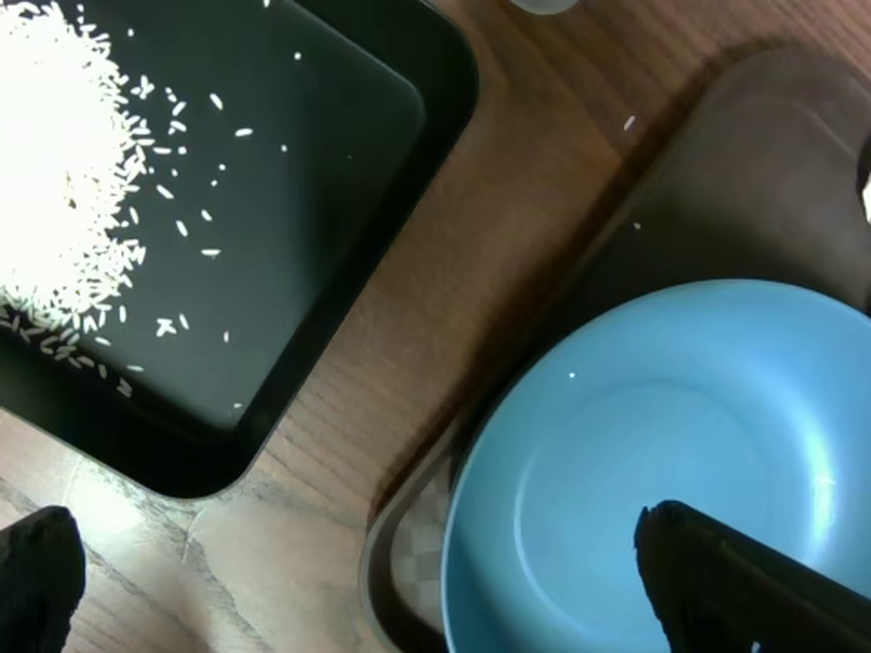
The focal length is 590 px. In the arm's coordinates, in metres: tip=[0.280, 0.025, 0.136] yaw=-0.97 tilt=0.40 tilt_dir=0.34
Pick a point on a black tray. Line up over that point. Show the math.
Black tray: at (314, 236)
Going straight down, the gripper lands at: (314, 385)
Error right in the image ≈ 0.000 m
Error up in the image ≈ 0.060 m
Image right, in the arm's axes = (cos(yaw), sin(yaw)) = (cos(-0.97), sin(-0.97)) = (0.565, -0.825)
Image up, in the arm's axes = (-sin(yaw), cos(yaw)) = (0.825, 0.565)
Move = error right × image right + error up × image up = 0.000 × (0.565, -0.825) + 0.060 × (0.825, 0.565) = (0.049, 0.034) m
Goal = tip + move = (0.280, 0.025) + (0.049, 0.034) = (0.329, 0.059) m
Length of the move = √(0.049² + 0.034²) = 0.060 m
Already lined up (within 0.02 m)? 0.060 ≥ 0.02, so no
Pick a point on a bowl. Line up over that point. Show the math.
Bowl: at (679, 474)
Going straight down, the gripper lands at: (314, 385)
Error right in the image ≈ 0.158 m
Error up in the image ≈ -0.039 m
Image right, in the arm's axes = (cos(yaw), sin(yaw)) = (cos(-0.97), sin(-0.97)) = (0.565, -0.825)
Image up, in the arm's axes = (-sin(yaw), cos(yaw)) = (0.825, 0.565)
Move = error right × image right + error up × image up = 0.158 × (0.565, -0.825) + (-0.039) × (0.825, 0.565) = (0.057, -0.152) m
Goal = tip + move = (0.280, 0.025) + (0.057, -0.152) = (0.337, -0.127) m
Length of the move = √(0.057² + (-0.152)²) = 0.162 m
Already lined up (within 0.02 m)? 0.162 ≥ 0.02, so no
